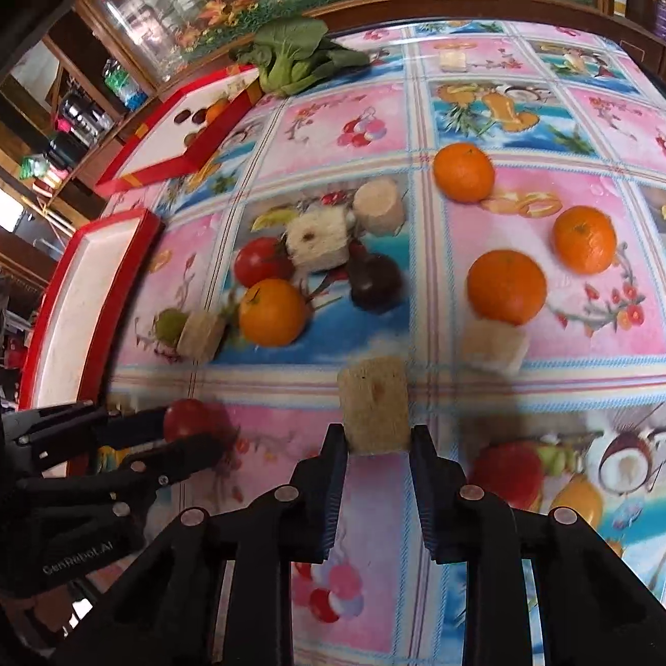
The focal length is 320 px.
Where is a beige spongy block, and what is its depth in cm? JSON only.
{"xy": [375, 412], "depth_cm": 11.2}
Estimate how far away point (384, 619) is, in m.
0.110
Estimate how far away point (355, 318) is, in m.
0.160
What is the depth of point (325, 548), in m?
0.064
